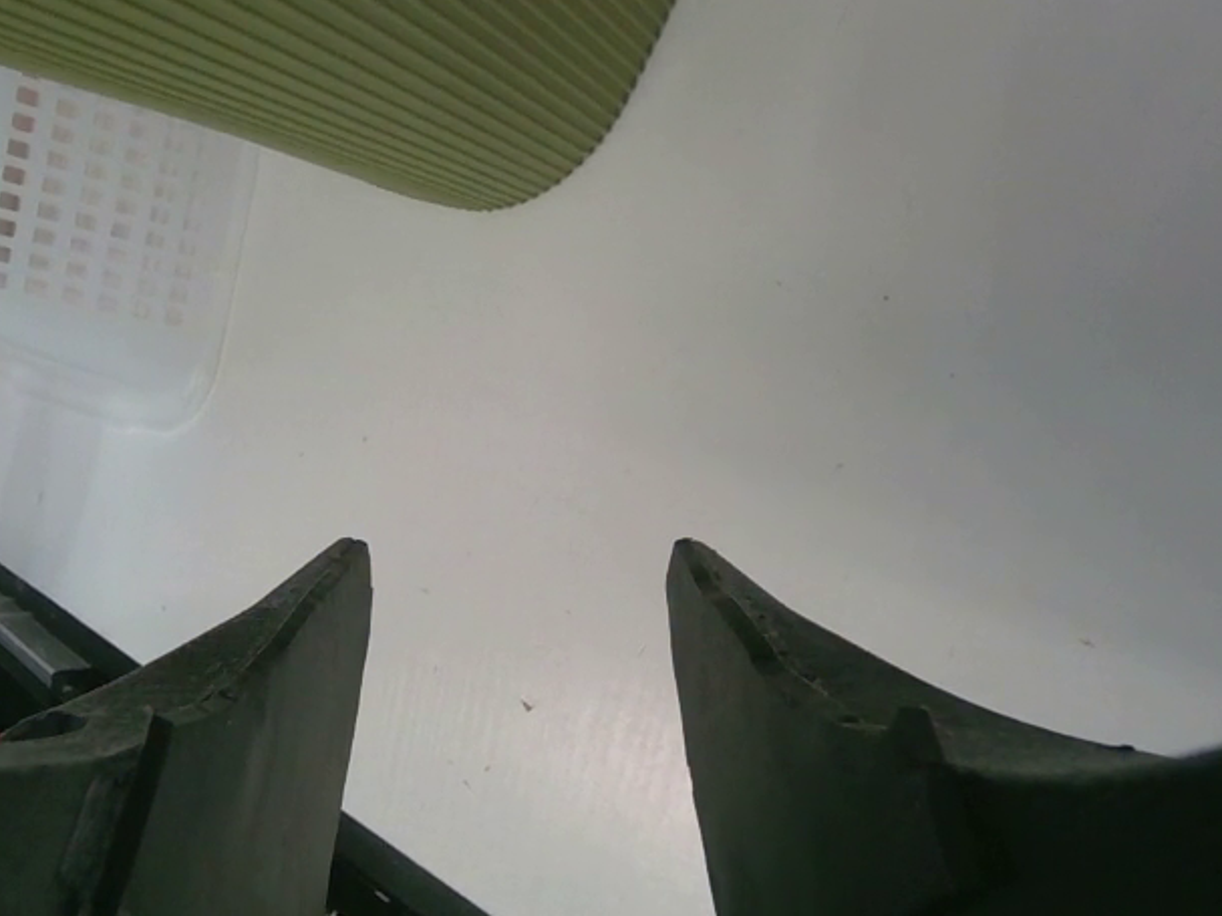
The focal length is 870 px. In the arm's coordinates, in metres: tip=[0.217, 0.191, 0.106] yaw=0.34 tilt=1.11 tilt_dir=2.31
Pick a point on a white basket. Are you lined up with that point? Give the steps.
White basket: pixel (51, 234)
Going straight down, the gripper lands at: (765, 542)
Gap right in the picture ≈ -0.274 m
Gap up in the picture ≈ 0.124 m
Picture right, in the arm's axes = (cos(yaw), sin(yaw)) = (cos(0.34), sin(0.34)) = (0.943, 0.333)
Picture up, in the arm's axes = (-sin(yaw), cos(yaw)) = (-0.333, 0.943)
Move = gap right × picture right + gap up × picture up = -0.274 × (0.943, 0.333) + 0.124 × (-0.333, 0.943) = (-0.300, 0.026) m
New position = tip + move = (0.217, 0.191) + (-0.300, 0.026) = (-0.083, 0.217) m
Distance to move = √((-0.300)² + 0.026²) = 0.301 m
Lined up (within 0.02 m)? 0.301 ≥ 0.02, so no
